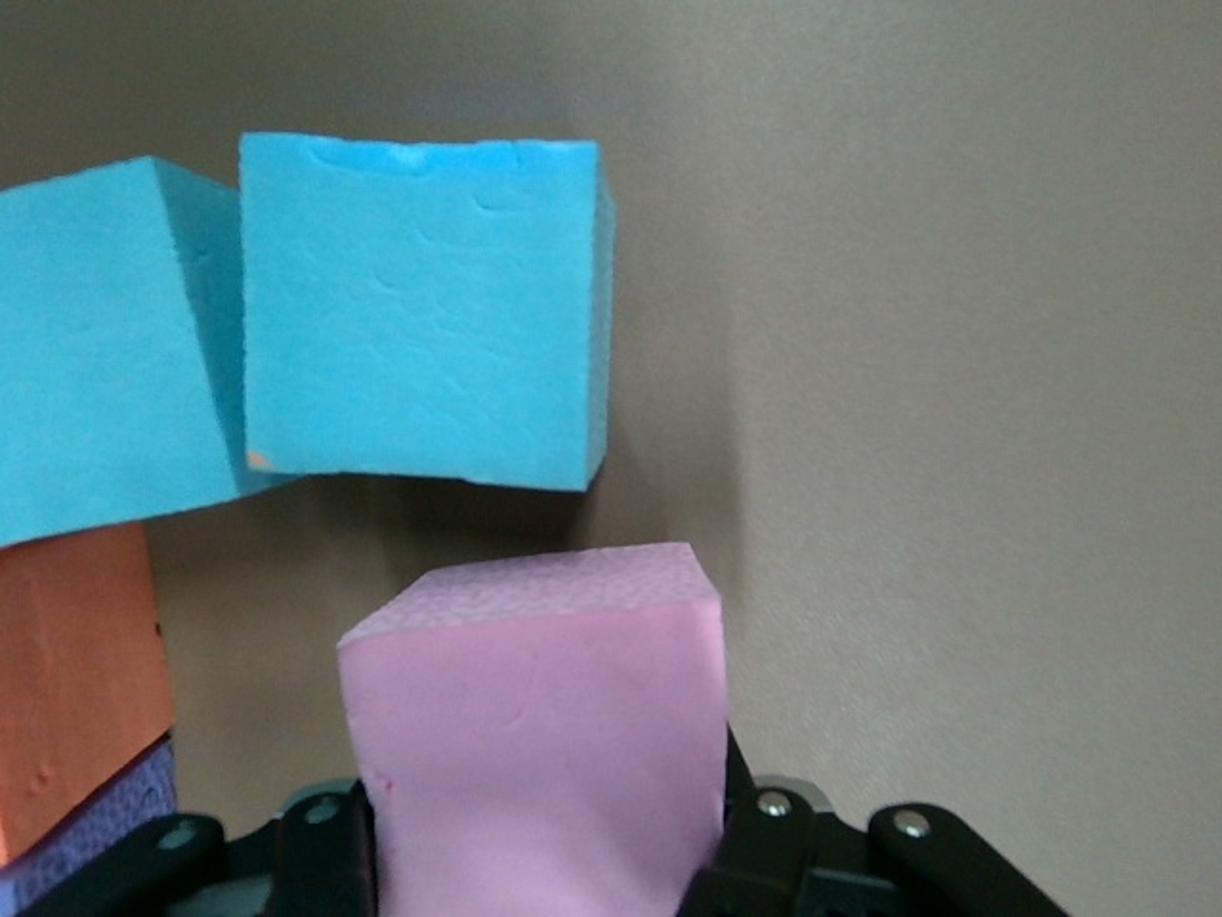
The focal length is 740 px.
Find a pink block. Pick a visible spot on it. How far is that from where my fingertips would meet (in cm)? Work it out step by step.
Where the fingertips would meet: pixel (566, 730), depth ~ 16.4 cm
Pink block: pixel (537, 698), depth ~ 11.4 cm
Forward = object depth - fingertip depth = 11.4 - 16.4 = -5.0 cm
Right of the fingertips ~ -0.1 cm
Down from the fingertips ~ -2.3 cm
Straight-line distance = sqrt(forward**2 + right**2 + down**2) = sqrt((-5.0)**2 + (-0.1)**2 + (-2.3)**2) = 5.5 cm
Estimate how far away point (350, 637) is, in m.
0.115
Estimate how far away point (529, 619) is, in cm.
11.4
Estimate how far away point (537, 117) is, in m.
0.179
